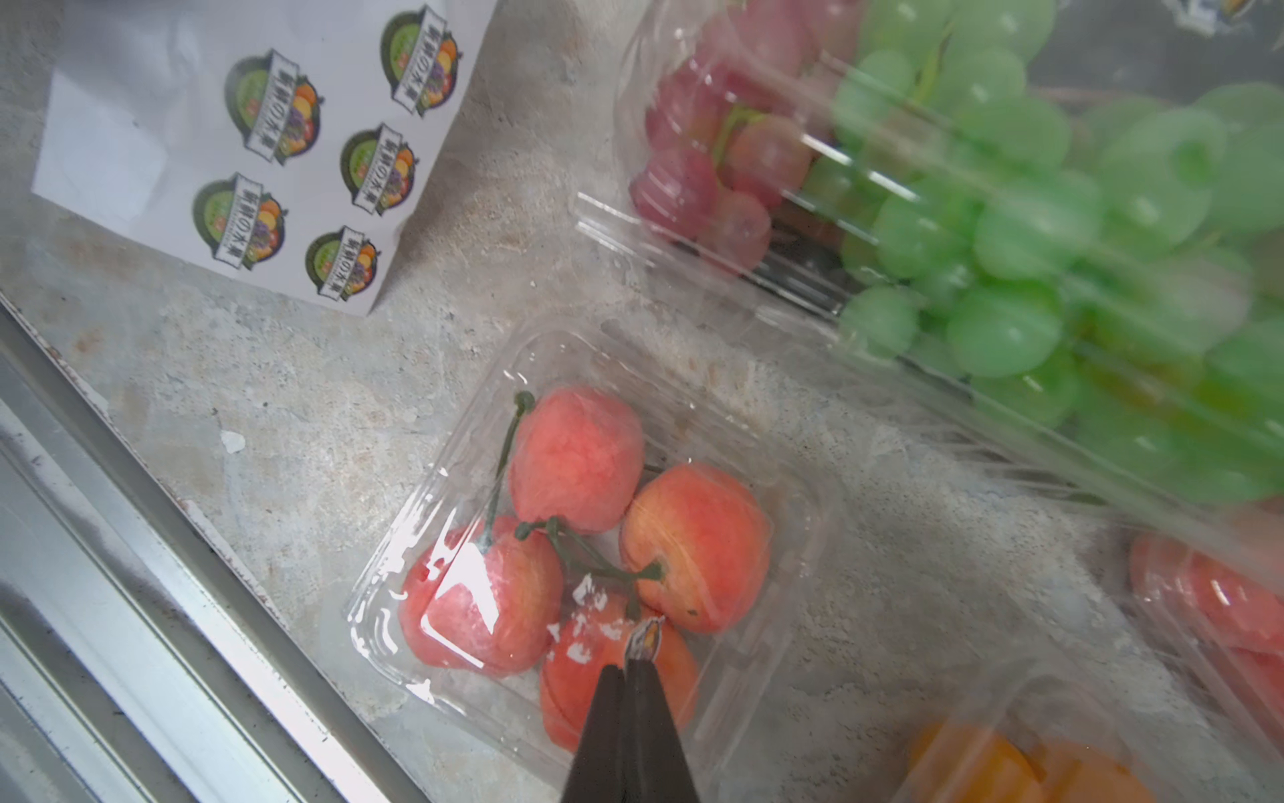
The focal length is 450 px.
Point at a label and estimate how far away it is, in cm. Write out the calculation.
Position in the image: (247, 191)
Endpoints: (228, 264), (250, 181)
Apparent size = √((250 - 228)² + (264 - 181)²) = 86 px
Real size ≈ 2.4 cm
Distance from the camera = focal length · real size / apparent size = 450 · 2.4 / 86 = 12.6 cm
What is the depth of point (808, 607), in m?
0.15
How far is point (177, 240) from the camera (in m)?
0.13
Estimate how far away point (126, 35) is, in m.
0.11
